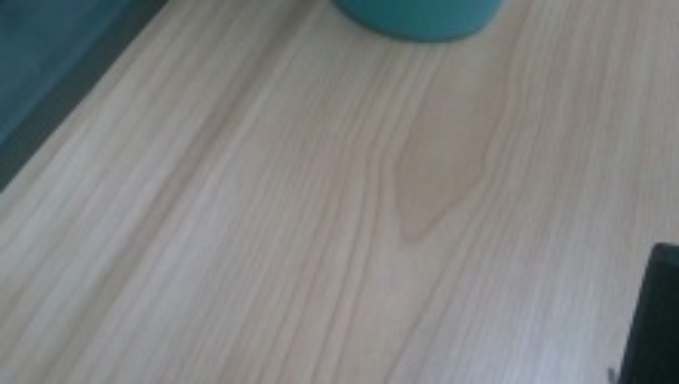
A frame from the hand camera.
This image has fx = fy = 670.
Question: Camera-to-spot at pixel column 354, row 152 range? Use m. Use a full sentence.
Answer: The spot at pixel column 354, row 152 has a depth from the camera of 0.189 m.

Question: What's the depth of the spot at pixel column 170, row 59 in this frame? Use m. Use a full sentence.
Answer: From the viewpoint of this photo, the spot at pixel column 170, row 59 is 0.200 m away.

Question: what is distance of the spot at pixel column 662, row 231 to the camera
Use m. Use a full sentence.
Answer: In this image, the depth of the spot at pixel column 662, row 231 is roughly 0.190 m.

Question: Of the spot at pixel column 348, row 112 and the spot at pixel column 72, row 314, is the latter farther from the camera? Answer yes or no.
Answer: No

Question: From where this photo was taken, how far away is the spot at pixel column 296, row 192? Use m. Use a full sentence.
Answer: From the lens, the spot at pixel column 296, row 192 is about 0.178 m away.

